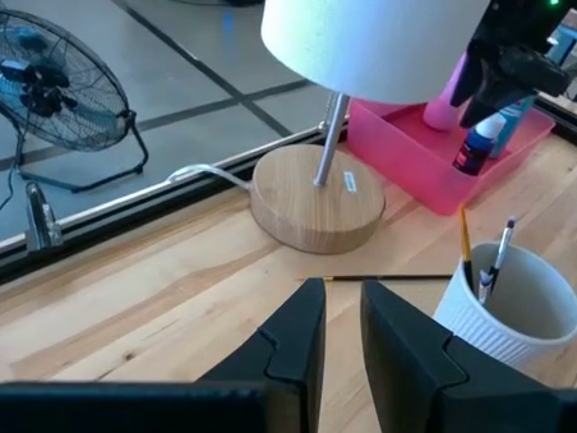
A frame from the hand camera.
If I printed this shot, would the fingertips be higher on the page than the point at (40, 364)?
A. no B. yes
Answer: B.
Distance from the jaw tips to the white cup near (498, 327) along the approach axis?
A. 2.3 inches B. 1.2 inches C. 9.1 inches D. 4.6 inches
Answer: D.
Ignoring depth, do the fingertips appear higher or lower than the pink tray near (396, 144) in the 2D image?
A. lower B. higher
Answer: A.
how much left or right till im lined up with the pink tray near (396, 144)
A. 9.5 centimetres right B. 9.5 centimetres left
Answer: A.
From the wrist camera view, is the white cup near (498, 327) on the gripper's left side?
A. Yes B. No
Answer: B.
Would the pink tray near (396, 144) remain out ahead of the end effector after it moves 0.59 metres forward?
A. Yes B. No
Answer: B.
